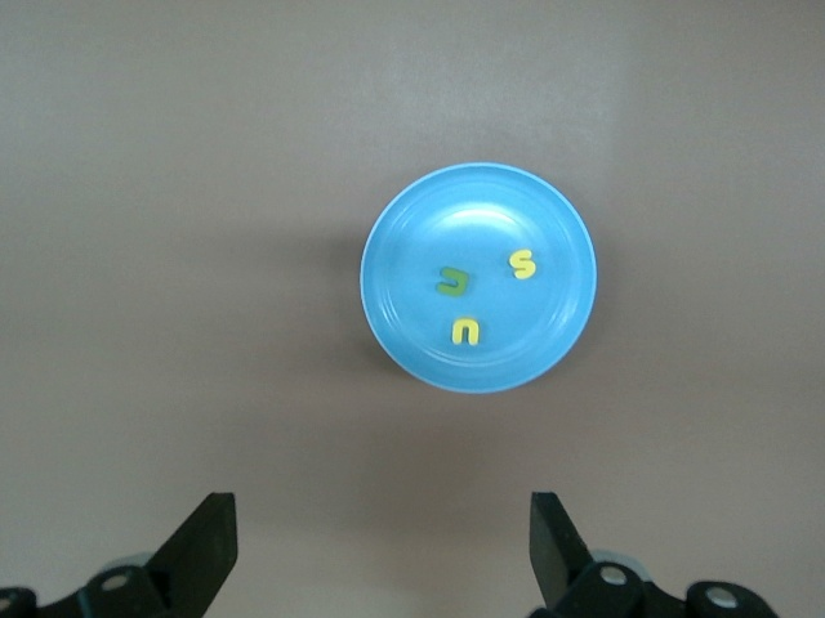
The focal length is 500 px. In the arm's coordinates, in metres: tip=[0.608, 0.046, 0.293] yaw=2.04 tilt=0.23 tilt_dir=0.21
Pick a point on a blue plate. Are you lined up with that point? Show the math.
Blue plate: pixel (480, 260)
Where the gripper would land: (423, 285)
Error right in the picture ≈ 0.050 m
Error up in the picture ≈ 0.021 m
Picture right, in the arm's axes = (cos(yaw), sin(yaw)) = (cos(2.04), sin(2.04)) = (-0.452, 0.892)
Picture up, in the arm's axes = (-sin(yaw), cos(yaw)) = (-0.892, -0.452)
Move = error right × picture right + error up × picture up = 0.050 × (-0.452, 0.892) + 0.021 × (-0.892, -0.452) = (-0.041, 0.035) m
New position = tip + move = (0.608, 0.046) + (-0.041, 0.035) = (0.567, 0.081) m
Length of the move = √((-0.041)² + 0.035²) = 0.054 m
Lined up (within 0.02 m)? 0.054 ≥ 0.02, so no
